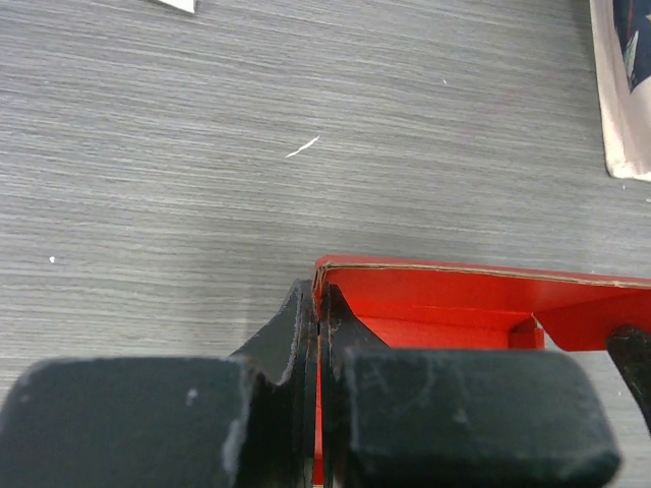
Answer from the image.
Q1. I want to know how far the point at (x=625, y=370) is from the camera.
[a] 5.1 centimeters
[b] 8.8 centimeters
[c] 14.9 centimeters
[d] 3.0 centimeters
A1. [c]

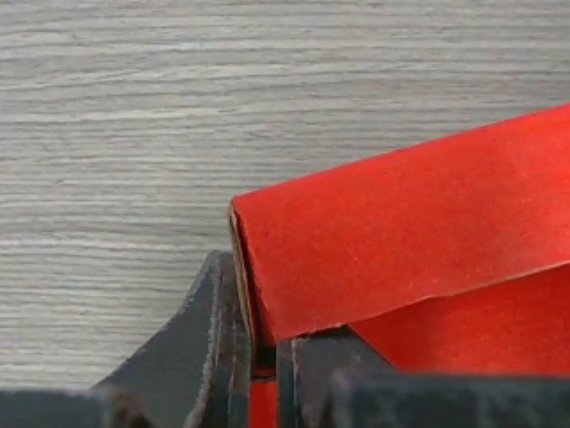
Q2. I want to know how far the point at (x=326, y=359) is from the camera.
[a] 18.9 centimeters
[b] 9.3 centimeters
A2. [b]

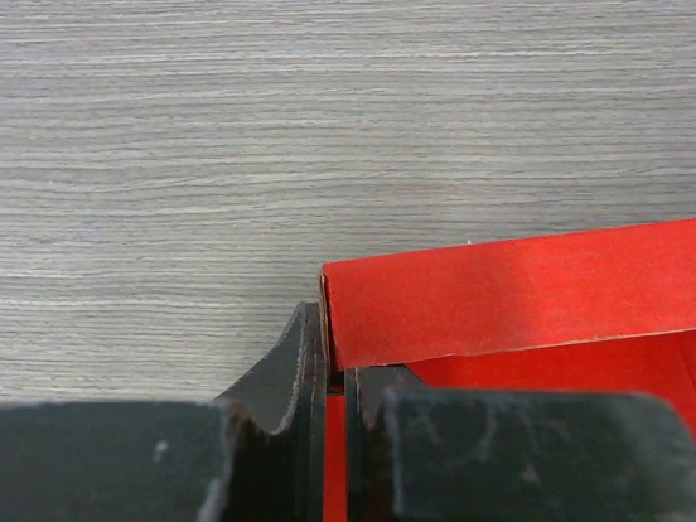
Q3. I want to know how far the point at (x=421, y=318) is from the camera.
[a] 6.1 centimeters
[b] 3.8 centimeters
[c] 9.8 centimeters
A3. [c]

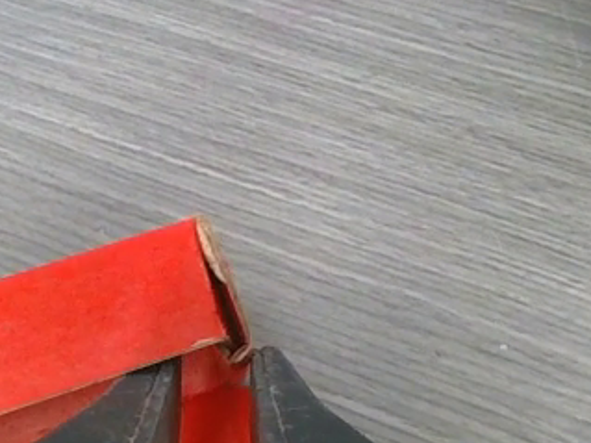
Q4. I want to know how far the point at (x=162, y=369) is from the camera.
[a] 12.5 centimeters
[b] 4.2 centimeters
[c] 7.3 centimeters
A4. [a]

